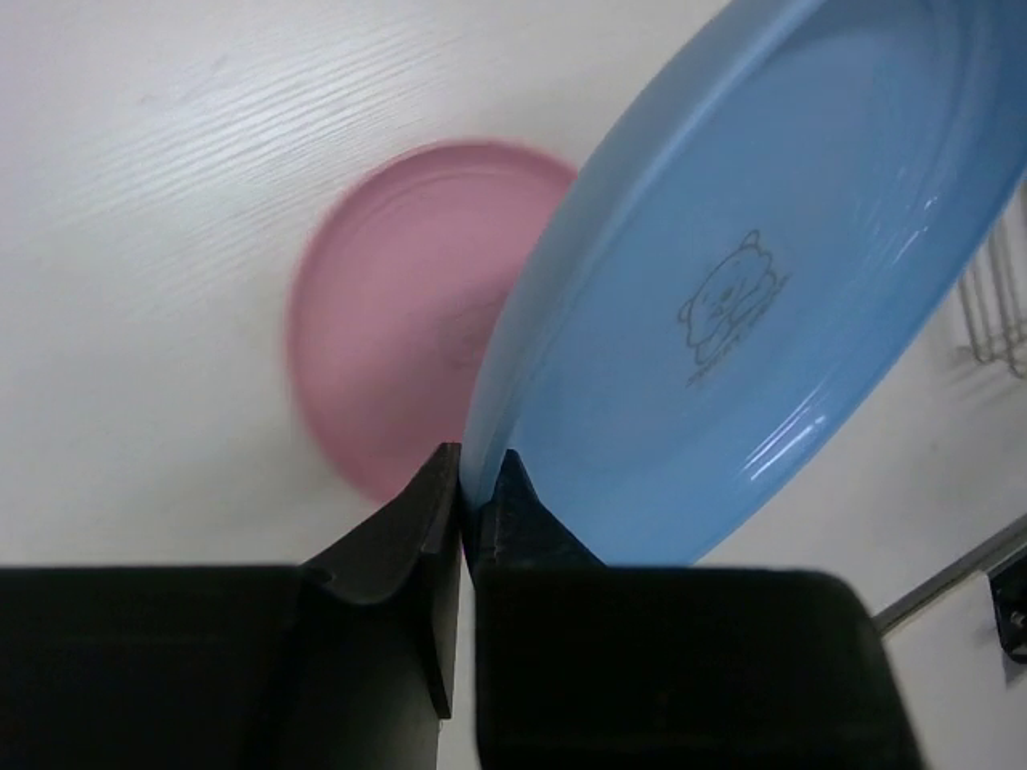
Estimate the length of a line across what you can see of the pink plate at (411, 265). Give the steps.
Physical size ≈ 18.1 cm
Opposite edges: (332, 461), (473, 141)
Apparent size = √((473 − 332)² + (461 − 141)²) = 350 px
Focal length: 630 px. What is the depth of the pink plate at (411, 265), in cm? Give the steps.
Distance from the camera = focal length × physical size ÷ apparent size = 630 × 18.1 ÷ 350 = 32.6 cm
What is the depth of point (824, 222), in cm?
17.8
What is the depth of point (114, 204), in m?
0.281
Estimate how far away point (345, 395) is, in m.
0.328
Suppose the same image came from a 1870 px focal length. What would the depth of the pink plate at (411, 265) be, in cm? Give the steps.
Distance from the camera = focal length × physical size ÷ apparent size = 1870 × 18.1 ÷ 350 = 96.7 cm
